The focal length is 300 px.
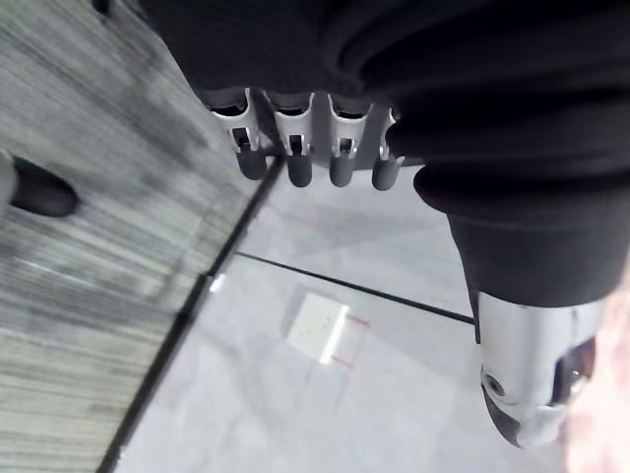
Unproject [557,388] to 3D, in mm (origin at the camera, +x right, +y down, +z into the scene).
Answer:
(67, 41, 85)

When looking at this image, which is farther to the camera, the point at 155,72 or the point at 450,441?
the point at 155,72

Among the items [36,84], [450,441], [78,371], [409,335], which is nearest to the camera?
[450,441]

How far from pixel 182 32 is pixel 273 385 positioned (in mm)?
487

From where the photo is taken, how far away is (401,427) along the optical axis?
332 mm

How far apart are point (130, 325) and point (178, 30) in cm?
72.3

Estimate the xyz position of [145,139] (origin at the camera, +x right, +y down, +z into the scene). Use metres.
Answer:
(-0.358, -0.214, 0.602)

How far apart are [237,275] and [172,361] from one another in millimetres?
236

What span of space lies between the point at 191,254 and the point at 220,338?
0.225 metres

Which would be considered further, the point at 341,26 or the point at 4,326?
the point at 4,326

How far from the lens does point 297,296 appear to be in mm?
531

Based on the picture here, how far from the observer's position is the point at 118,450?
627mm

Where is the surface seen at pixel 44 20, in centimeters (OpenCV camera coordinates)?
(-44.9, -36.3, 46.9)

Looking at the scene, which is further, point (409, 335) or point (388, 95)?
point (409, 335)

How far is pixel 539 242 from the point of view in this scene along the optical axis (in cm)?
6.1

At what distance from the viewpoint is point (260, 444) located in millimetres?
436

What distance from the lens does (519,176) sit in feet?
0.191

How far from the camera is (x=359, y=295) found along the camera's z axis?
1.473ft

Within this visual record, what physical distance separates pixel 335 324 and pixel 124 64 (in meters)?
0.607

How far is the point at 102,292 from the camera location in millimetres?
595

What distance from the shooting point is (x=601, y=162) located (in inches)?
1.97

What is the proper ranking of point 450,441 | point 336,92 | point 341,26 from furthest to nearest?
point 450,441 → point 336,92 → point 341,26

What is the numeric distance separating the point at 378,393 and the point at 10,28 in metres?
0.759
